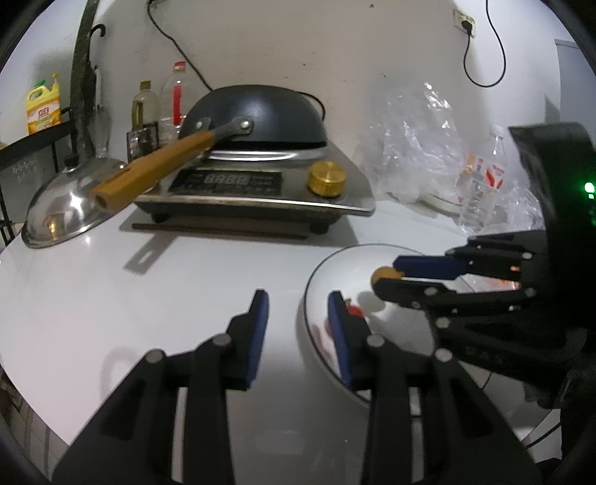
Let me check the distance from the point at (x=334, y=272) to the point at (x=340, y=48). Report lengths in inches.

They're about 24.0 in apart.

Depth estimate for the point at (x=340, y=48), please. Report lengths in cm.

I'd say 44.7 cm.

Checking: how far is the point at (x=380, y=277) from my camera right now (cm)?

Close to 15.5 cm.

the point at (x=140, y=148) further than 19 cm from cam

Yes.

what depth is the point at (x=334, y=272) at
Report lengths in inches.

Close to 7.8 in.

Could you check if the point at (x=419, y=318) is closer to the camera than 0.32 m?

Yes.

